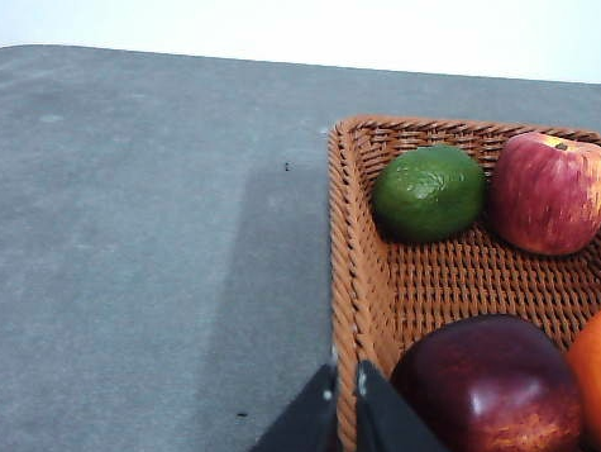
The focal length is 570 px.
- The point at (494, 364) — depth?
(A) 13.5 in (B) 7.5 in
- B
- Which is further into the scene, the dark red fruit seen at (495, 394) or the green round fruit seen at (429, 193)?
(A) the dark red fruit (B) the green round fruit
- B
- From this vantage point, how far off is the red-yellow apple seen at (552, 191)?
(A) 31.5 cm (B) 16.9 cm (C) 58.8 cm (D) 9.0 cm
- A
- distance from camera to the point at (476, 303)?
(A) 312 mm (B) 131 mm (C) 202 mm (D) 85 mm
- A
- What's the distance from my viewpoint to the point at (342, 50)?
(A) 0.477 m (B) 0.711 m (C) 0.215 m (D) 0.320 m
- B
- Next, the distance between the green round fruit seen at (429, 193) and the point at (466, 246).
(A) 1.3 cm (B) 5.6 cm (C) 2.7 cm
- B
